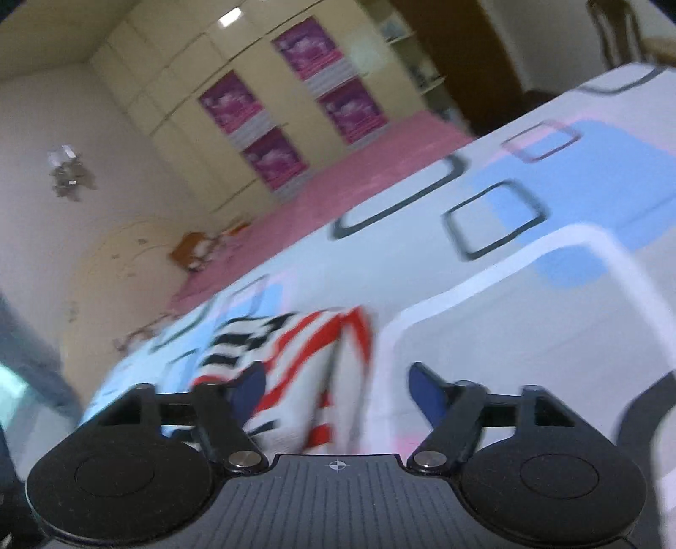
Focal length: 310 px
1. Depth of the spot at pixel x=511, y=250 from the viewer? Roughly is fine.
~28 cm.
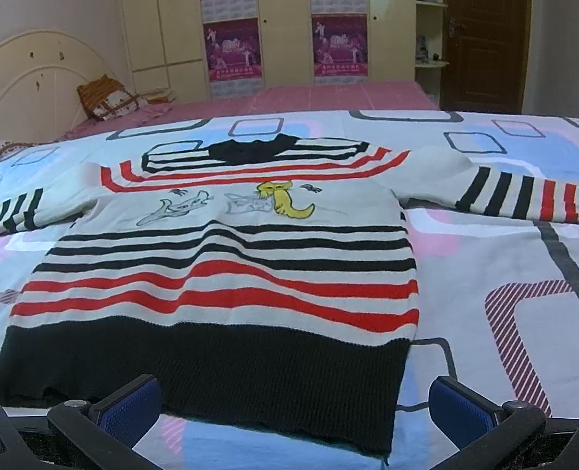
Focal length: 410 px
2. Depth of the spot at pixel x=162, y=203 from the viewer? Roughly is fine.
~46 cm.
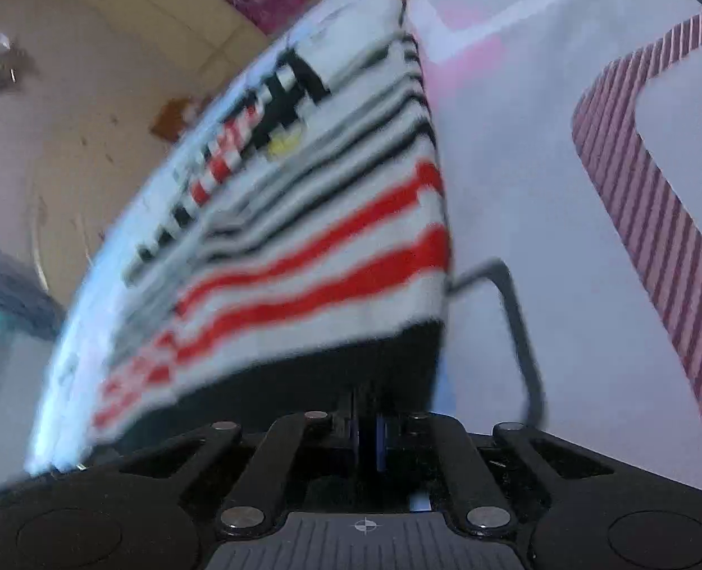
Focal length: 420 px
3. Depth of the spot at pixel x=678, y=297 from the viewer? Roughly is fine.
~11 cm.
